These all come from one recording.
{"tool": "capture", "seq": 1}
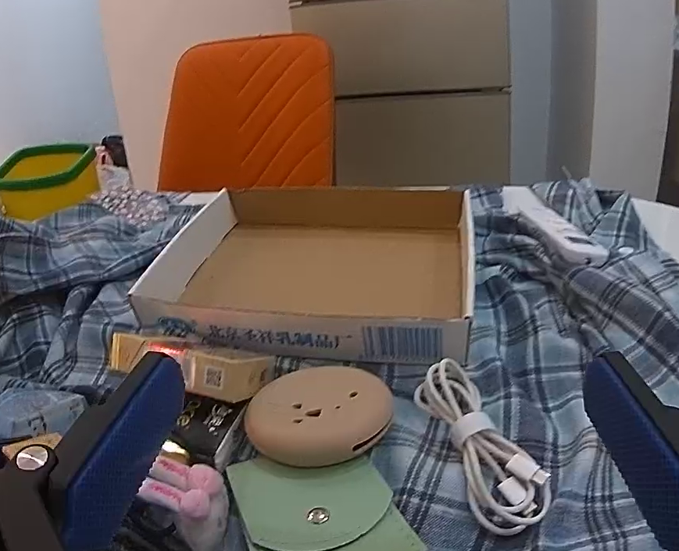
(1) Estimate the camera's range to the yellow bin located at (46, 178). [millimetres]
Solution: 469 mm
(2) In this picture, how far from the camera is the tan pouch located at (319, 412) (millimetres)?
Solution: 251 mm
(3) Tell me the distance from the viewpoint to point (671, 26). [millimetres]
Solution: 905 mm
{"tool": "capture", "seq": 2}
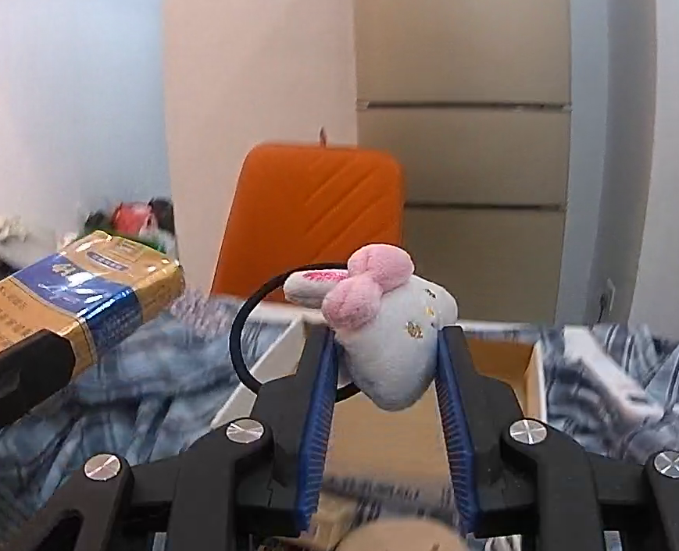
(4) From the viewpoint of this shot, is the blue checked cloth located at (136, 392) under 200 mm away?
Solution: No
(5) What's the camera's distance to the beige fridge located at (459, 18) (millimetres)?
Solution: 964 mm
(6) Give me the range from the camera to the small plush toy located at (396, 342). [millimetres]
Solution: 108 mm
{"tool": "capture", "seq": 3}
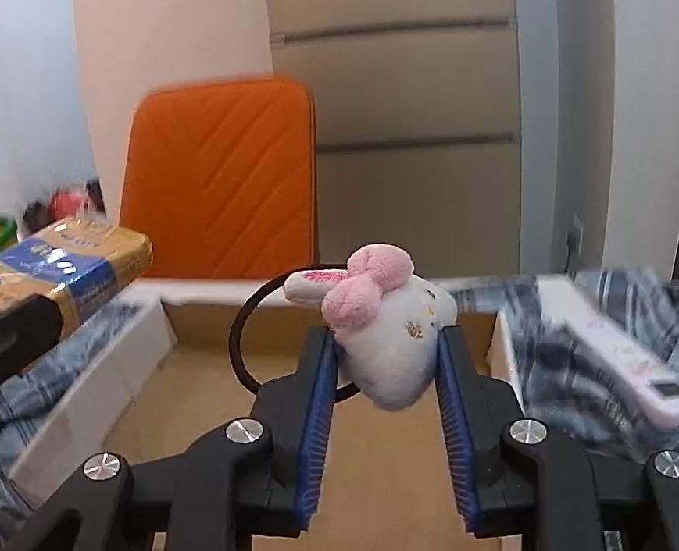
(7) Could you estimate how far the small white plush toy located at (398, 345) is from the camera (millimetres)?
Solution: 107 mm
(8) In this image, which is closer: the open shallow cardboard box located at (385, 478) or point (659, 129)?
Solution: The open shallow cardboard box located at (385, 478)
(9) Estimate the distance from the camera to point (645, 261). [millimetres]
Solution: 1095 mm
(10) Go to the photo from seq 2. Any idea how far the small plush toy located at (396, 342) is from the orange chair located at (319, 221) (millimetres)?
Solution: 690 mm
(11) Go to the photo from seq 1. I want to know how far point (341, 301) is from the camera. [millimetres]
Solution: 368 mm
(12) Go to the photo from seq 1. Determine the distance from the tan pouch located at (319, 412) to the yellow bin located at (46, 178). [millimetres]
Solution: 431 mm
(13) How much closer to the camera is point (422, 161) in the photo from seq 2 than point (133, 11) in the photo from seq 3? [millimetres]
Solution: 263 mm
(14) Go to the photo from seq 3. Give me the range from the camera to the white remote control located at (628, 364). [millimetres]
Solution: 243 mm
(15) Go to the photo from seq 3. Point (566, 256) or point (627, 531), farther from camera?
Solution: Point (566, 256)
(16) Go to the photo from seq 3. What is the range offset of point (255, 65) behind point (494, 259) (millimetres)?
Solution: 357 mm
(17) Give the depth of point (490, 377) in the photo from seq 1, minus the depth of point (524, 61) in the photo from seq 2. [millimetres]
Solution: -687 mm
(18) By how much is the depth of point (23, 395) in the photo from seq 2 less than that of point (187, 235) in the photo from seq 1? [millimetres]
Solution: 301 mm
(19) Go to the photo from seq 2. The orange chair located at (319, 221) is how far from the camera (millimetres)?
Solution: 788 mm
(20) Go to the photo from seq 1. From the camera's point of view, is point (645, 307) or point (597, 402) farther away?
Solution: Point (645, 307)
